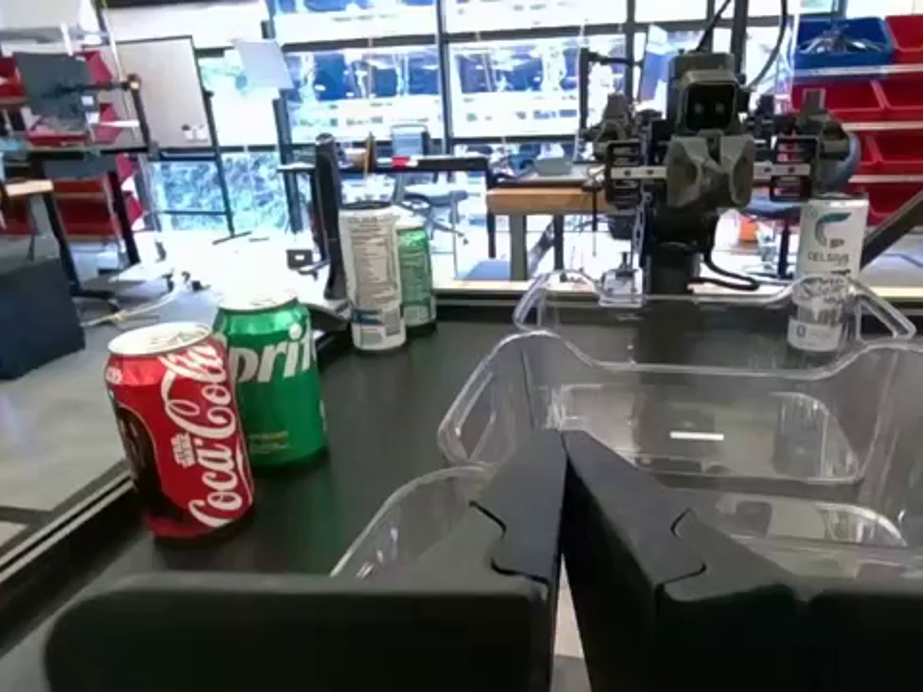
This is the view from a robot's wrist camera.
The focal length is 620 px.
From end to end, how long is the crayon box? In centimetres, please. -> not visible
At which pixel can you see a green can, and how far away, in centimetres? -> (272, 377), 41.8 cm
